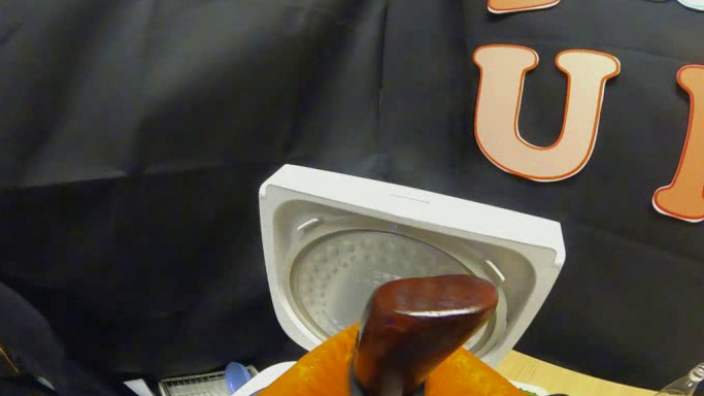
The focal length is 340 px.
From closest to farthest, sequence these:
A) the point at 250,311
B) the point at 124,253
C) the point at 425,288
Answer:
the point at 425,288
the point at 124,253
the point at 250,311

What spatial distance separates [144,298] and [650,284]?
1205mm

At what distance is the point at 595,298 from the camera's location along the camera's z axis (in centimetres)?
49.7

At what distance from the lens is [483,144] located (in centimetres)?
66.5

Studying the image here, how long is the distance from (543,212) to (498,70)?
35.2cm

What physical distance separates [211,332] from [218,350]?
108mm

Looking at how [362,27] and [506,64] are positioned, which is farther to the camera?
[362,27]

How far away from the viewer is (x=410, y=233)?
0.216 meters

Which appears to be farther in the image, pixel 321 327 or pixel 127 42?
pixel 127 42

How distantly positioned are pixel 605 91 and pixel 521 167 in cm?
25.2

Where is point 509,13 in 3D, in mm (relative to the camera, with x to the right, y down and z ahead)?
(334, -450, 550)

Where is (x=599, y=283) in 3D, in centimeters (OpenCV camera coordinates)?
(47.2, 20.0, 49.1)

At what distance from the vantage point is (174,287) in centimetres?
81.7

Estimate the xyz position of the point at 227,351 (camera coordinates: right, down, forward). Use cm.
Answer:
(-45.3, 61.8, 99.9)

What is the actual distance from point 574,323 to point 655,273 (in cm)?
21.1

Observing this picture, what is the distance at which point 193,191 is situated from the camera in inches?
30.08

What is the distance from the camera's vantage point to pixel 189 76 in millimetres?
621

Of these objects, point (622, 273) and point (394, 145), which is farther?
point (394, 145)

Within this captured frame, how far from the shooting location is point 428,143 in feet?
2.555

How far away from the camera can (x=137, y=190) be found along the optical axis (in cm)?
67.8

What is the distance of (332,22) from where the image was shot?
746 millimetres

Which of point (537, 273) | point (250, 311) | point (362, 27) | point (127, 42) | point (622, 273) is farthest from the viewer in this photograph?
point (250, 311)

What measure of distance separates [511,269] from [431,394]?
13.9 centimetres
